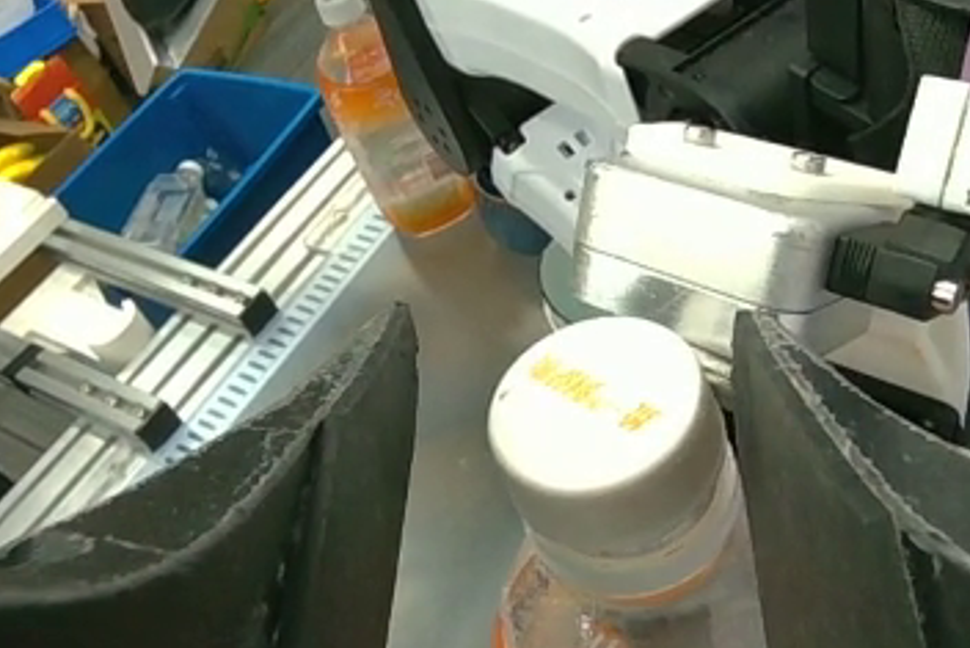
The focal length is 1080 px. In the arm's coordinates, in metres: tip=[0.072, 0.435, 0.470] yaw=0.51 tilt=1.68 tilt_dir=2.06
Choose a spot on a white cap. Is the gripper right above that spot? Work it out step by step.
White cap: pixel (602, 414)
Spot straight below the gripper: (576, 340)
Gap right in the image ≈ 0.003 m
Gap up in the image ≈ -0.014 m
Image right, in the arm's axes = (cos(yaw), sin(yaw)) = (cos(0.51), sin(0.51)) = (0.873, 0.488)
Image up, in the arm's axes = (-sin(yaw), cos(yaw)) = (-0.488, 0.873)
Move = gap right × image right + gap up × image up = 0.003 × (0.873, 0.488) + (-0.014) × (-0.488, 0.873) = (0.009, -0.011) m
New position = tip + move = (0.072, 0.435) + (0.009, -0.011) = (0.081, 0.424) m
Distance to move = √(0.009² + (-0.011)²) = 0.014 m
Lined up (within 0.02 m)? 0.014 < 0.02, so yes
